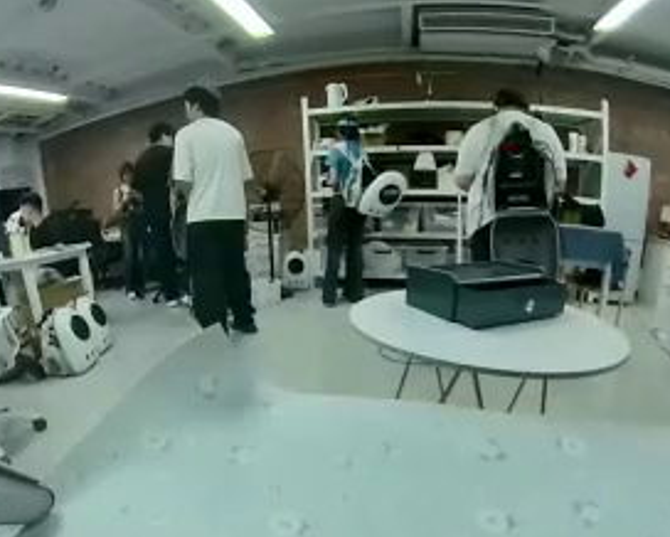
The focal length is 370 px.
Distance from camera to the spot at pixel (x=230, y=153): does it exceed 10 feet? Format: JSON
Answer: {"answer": false}
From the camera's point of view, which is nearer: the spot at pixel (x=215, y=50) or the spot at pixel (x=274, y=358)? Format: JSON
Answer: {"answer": "spot at pixel (x=274, y=358)"}
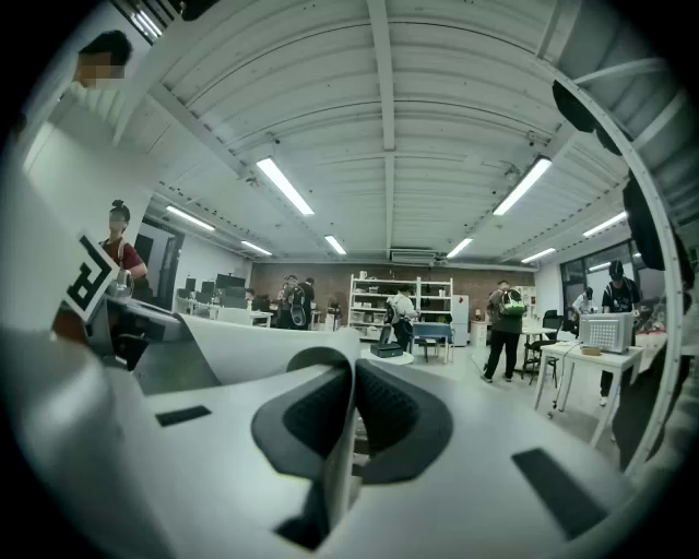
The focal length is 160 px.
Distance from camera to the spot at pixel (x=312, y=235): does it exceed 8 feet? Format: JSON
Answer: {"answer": true}
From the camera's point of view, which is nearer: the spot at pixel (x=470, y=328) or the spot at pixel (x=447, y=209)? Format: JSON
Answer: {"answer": "spot at pixel (x=447, y=209)"}
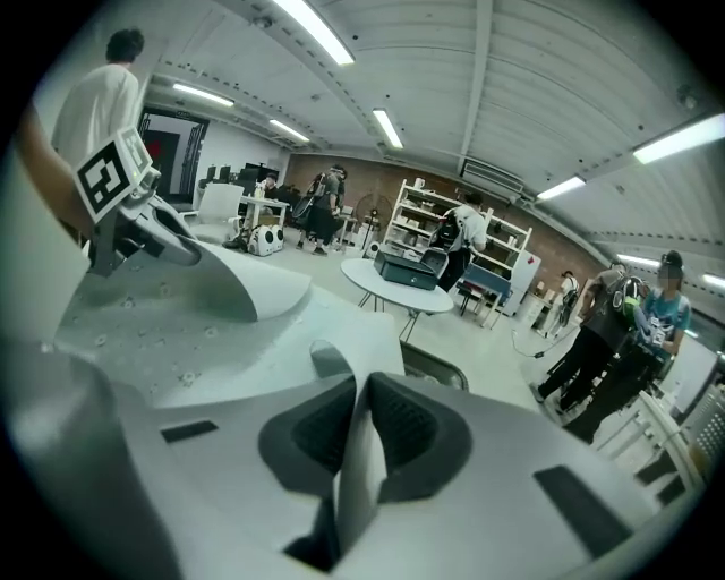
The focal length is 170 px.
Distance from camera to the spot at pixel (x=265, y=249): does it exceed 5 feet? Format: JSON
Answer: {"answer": true}
